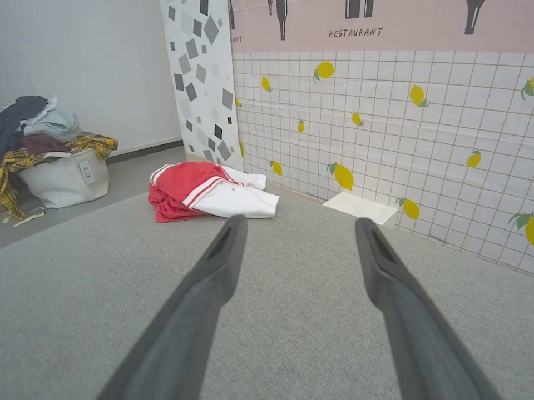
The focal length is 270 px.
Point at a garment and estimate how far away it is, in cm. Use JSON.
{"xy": [195, 189], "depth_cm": 42.2}
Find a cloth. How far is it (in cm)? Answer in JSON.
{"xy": [3, 134], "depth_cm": 106.1}
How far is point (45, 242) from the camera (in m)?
0.404
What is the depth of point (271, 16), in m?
0.965
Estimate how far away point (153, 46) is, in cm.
171.4
